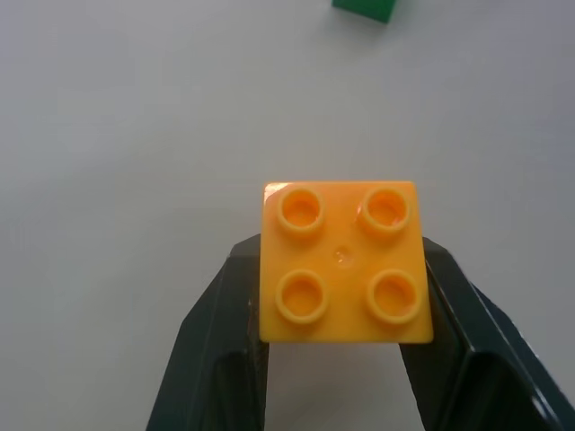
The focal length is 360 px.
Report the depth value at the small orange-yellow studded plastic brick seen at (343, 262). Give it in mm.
72 millimetres.

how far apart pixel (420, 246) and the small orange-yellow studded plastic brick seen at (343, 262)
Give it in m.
0.016 metres.

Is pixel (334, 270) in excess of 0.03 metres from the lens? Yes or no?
Yes.

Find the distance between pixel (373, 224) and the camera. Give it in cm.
7.0 centimetres.

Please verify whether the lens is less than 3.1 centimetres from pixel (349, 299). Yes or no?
No.

